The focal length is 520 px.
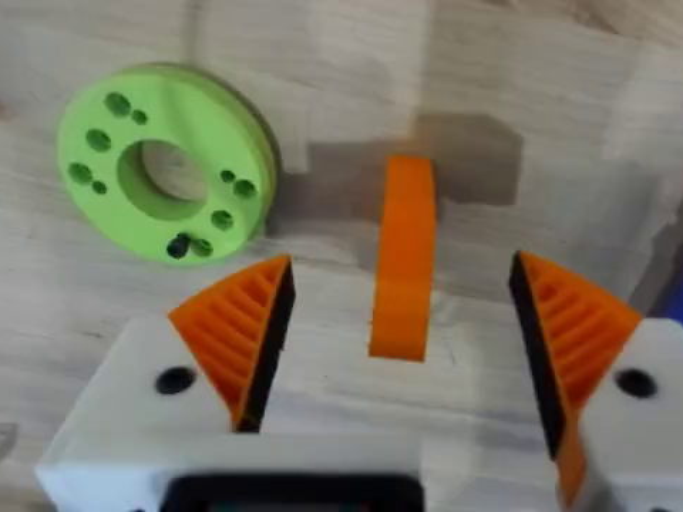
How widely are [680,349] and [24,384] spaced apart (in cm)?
35.8

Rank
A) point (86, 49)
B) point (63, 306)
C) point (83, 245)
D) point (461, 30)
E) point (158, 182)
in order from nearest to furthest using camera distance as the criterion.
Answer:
point (461, 30) → point (86, 49) → point (158, 182) → point (83, 245) → point (63, 306)

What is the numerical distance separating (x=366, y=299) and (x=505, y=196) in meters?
0.090

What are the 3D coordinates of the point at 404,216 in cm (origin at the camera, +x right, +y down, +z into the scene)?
(2.4, -1.5, 19.1)

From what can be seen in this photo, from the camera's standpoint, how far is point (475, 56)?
203 millimetres

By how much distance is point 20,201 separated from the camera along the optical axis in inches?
10.45

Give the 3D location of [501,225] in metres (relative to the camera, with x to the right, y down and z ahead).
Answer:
(0.077, -0.015, 0.243)

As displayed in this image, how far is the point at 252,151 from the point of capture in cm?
21.7

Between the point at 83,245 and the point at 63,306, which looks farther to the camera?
the point at 63,306

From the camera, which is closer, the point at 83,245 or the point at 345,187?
the point at 345,187

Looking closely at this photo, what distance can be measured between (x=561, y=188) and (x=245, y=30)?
0.496 feet

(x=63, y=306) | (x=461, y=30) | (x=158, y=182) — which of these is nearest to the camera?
(x=461, y=30)

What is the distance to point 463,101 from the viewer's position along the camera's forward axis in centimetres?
21.3

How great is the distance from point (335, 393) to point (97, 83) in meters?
0.205

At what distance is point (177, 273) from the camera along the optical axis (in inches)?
10.99

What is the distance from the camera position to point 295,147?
23.3 centimetres

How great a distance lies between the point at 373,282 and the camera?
0.269 meters

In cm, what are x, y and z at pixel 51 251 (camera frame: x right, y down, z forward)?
(-14.6, -0.3, 28.0)

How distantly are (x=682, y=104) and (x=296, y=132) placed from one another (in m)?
0.163

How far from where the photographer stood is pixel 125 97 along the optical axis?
21.8 centimetres

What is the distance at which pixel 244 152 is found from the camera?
21.7cm

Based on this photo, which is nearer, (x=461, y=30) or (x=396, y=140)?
(x=461, y=30)

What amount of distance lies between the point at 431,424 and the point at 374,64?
0.724 ft
